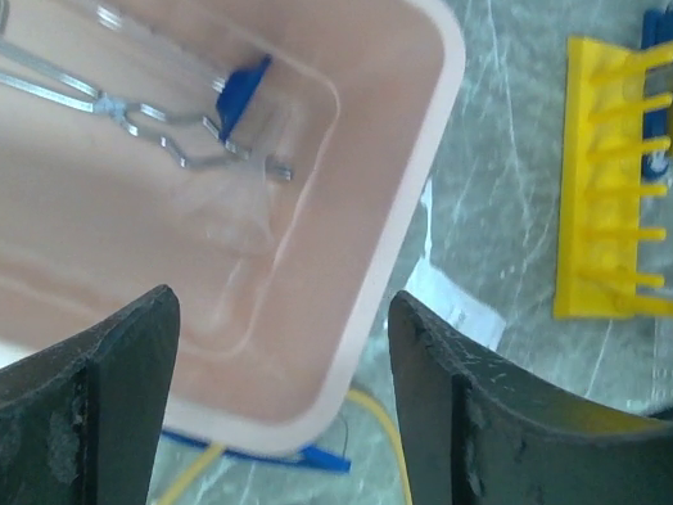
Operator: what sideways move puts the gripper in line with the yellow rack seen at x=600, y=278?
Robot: Right: 241mm
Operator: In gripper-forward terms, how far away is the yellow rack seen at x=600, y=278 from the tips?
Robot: 171mm
